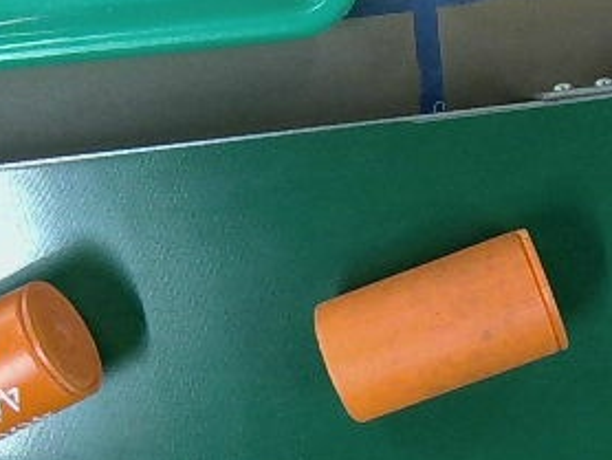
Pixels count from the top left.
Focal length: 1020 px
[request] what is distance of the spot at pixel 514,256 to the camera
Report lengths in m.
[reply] 0.351 m
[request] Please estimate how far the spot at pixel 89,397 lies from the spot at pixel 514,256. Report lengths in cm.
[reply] 17.2 cm
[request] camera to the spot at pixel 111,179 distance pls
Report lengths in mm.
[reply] 387 mm
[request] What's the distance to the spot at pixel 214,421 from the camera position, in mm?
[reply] 395 mm
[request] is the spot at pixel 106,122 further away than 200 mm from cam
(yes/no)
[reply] yes
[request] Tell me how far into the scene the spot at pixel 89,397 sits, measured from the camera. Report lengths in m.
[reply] 0.400 m
